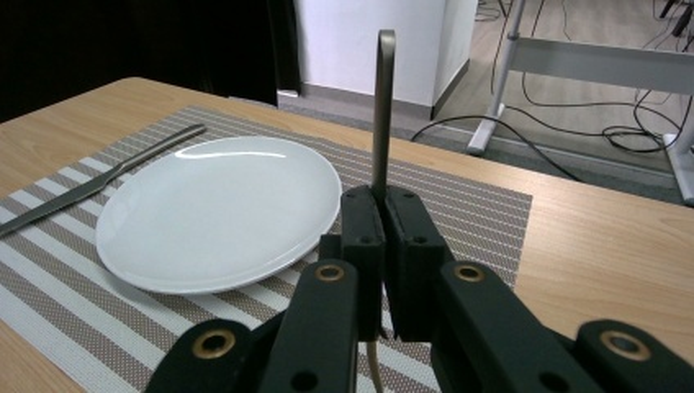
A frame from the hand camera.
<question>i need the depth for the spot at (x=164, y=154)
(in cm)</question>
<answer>~40 cm</answer>
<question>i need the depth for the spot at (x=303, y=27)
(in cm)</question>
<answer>~180 cm</answer>
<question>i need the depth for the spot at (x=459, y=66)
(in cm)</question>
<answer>~199 cm</answer>
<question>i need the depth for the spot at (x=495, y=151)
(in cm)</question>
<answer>~152 cm</answer>
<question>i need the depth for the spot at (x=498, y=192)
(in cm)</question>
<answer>~33 cm</answer>
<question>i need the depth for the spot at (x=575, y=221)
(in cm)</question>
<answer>~30 cm</answer>
